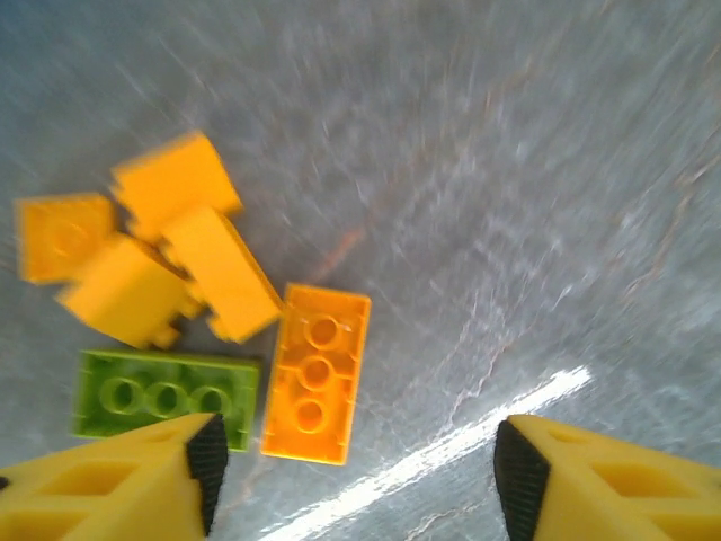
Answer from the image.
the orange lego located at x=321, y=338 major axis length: 65 mm
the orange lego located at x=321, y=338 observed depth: 170 mm
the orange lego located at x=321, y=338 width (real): 32 mm
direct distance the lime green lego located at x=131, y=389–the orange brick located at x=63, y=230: 68 mm
